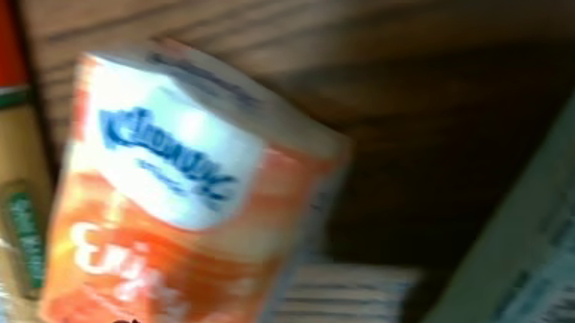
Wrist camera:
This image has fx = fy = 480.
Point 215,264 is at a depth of 9.3 cm.
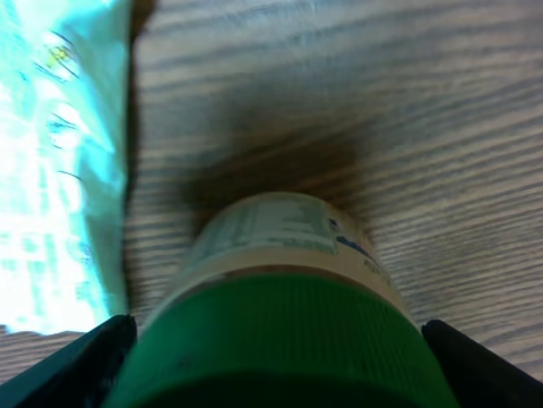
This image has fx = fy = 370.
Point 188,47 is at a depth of 11.4 cm.
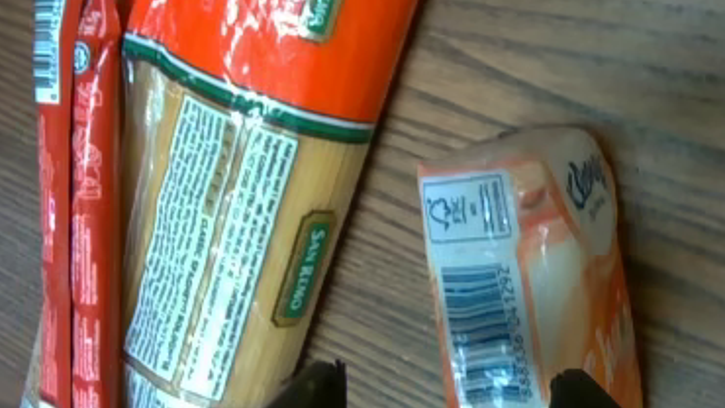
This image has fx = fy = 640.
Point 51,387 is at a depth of 18.9 cm.
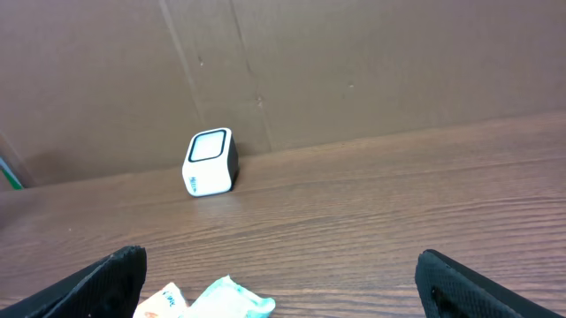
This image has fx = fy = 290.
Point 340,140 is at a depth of 62.3 cm.
